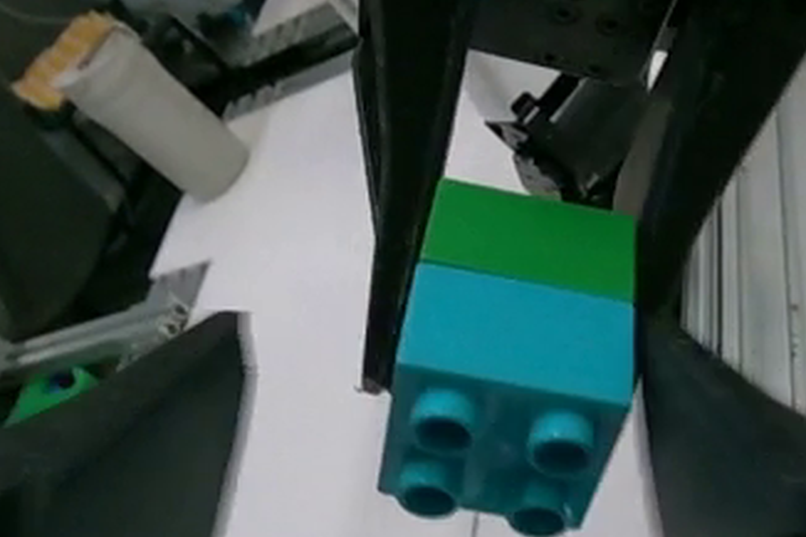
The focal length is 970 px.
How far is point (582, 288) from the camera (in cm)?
14.0
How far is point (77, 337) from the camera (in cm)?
94.6
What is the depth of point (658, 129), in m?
0.16
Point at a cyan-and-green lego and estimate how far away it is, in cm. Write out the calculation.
Position in the image: (517, 332)
Endpoints: (489, 511), (547, 202)
Size in pixels = √((547 − 489)² + (511 − 202)²) = 314 px
Real size ≈ 4.7 cm
Depth = focal length × real size / size in pixels = 970 × 4.7 / 314 = 14.5 cm
